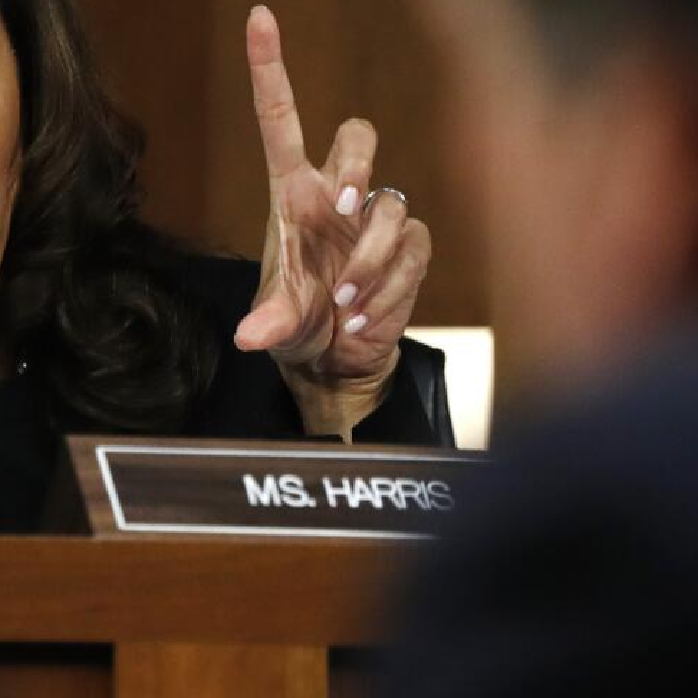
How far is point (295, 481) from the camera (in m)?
5.781
